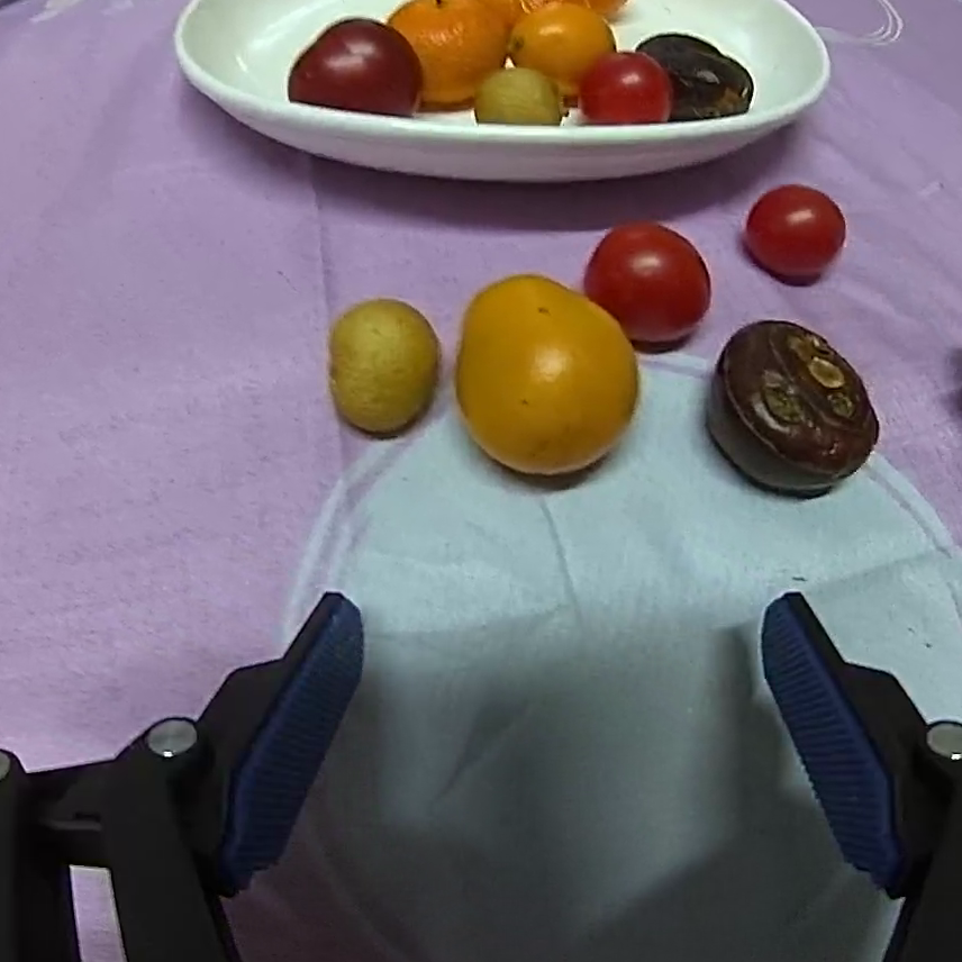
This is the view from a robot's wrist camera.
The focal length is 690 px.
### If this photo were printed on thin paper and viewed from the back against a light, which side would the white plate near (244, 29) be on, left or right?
right

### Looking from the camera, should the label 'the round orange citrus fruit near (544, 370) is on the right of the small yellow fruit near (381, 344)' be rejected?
no

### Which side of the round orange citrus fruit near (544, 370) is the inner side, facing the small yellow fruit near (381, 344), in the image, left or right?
left

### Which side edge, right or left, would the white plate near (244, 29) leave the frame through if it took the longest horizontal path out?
right

